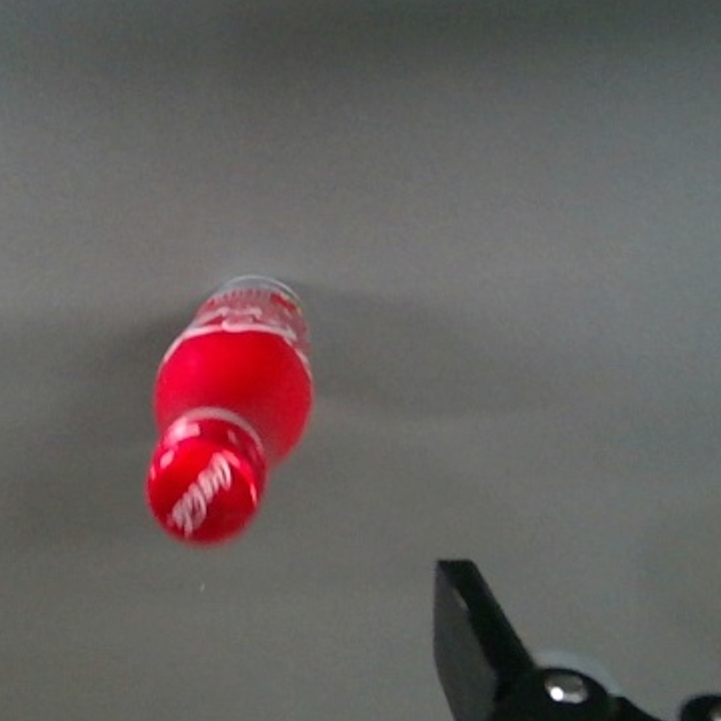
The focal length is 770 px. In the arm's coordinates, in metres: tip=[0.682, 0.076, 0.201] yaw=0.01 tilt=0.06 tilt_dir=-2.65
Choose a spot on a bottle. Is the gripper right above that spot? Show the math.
Bottle: at (235, 387)
Spot straight below the gripper: (210, 526)
Gap right in the image: about 0.004 m
Gap up in the image: about 0.024 m
Image right, in the arm's axes = (cos(yaw), sin(yaw)) = (cos(0.01), sin(0.01)) = (1.000, 0.010)
Image up, in the arm's axes = (-sin(yaw), cos(yaw)) = (-0.010, 1.000)
Move = gap right * image right + gap up * image up = 0.004 * (1.000, 0.010) + 0.024 * (-0.010, 1.000) = (0.004, 0.024) m
Goal = tip + move = (0.682, 0.076) + (0.004, 0.024) = (0.686, 0.100) m
Length of the move = sqrt(0.004^2 + 0.024^2) = 0.024 m
Lined up (within 0.02 m)? 0.024 >= 0.02, so no
